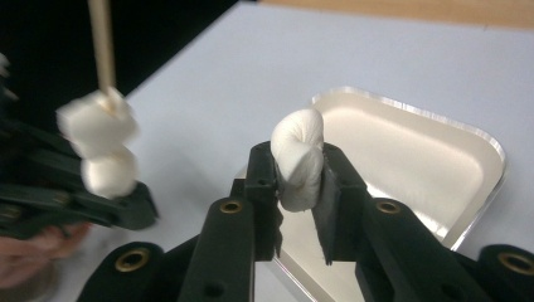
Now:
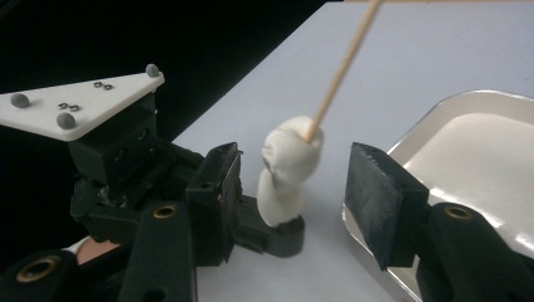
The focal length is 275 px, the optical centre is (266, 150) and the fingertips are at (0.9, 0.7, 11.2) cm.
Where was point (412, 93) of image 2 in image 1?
[299, 89]
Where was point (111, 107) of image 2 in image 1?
out of view
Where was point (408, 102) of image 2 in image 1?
[296, 97]
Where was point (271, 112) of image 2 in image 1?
[185, 104]
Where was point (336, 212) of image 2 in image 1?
[223, 191]
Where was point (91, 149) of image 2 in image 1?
out of view
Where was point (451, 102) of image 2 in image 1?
[322, 96]
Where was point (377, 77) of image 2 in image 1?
[275, 75]
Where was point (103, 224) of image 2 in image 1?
out of view
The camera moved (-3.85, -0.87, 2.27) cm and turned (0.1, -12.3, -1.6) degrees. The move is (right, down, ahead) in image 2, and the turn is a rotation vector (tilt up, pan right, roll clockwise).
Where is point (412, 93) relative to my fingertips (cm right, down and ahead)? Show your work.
In image 1: (299, 89)
Lens distortion: small
Corrected for the turn = (299, 89) rotated by (-0.1, 12.3, 1.6) degrees = (363, 88)
Shift in x = 363 - 412 = -49 px
Pixels from centre = 363 - 266 = 97 px
Depth = (focal length * move right - pixels from centre * move ahead) / shift = (275 * (-3.85) - 97 * 2.27) / (-49) = (-1058.75 - 220.19) / (-49) = -1278.94 / (-49) = 26.1 cm
Right of the camera: about 14.0 cm
Down from the camera: about -5.5 cm
From the fingertips = (right, down, depth) - fingertips = (14.0, -5.5, 26.1) - (0.9, 0.7, 11.2) = (13.1, -6.2, 14.9) cm
If I closed now, would that point be between the fingertips? no
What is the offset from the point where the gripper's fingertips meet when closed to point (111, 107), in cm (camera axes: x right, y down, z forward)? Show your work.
In image 1: out of view, so can't triangulate
Depth: about 15.3 cm
Right of the camera = (x - centre x) * depth / focal length = (111 - 266) * 15.3 / 275 = -8.6 cm
Down from the camera = (y - centre y) * depth / focal length = (107 - 150) * 15.3 / 275 = -2.4 cm
From the fingertips = (right, down, depth) - fingertips = (-8.6, -2.4, 15.3) - (0.9, 0.7, 11.2) = (-9.5, -3.1, 4.1) cm
If I closed now, would that point be between the fingertips? no
